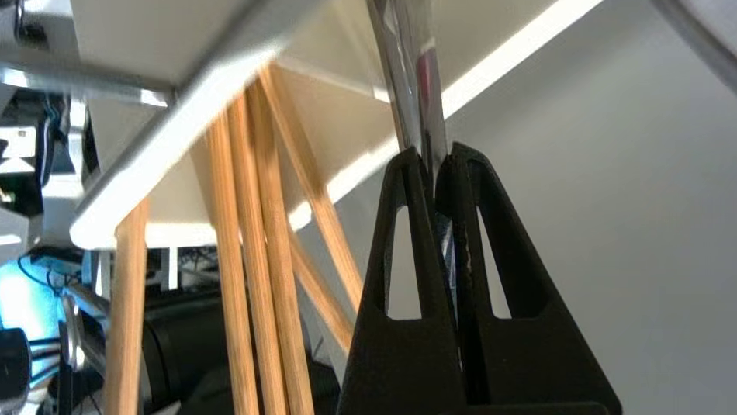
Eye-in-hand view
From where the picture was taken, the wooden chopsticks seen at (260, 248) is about 6.5 in away.
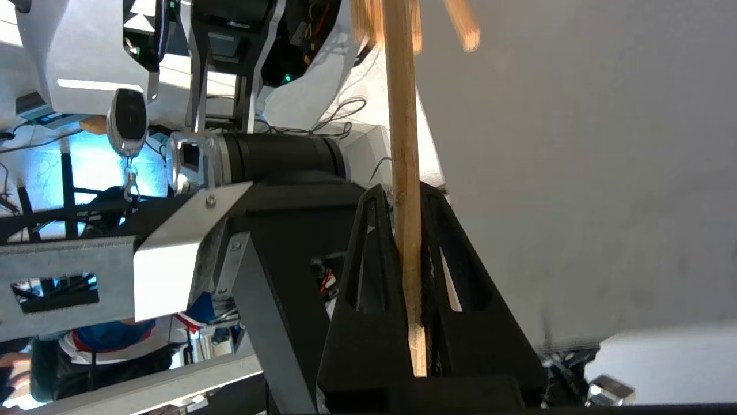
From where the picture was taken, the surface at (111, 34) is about 24.0 in away.
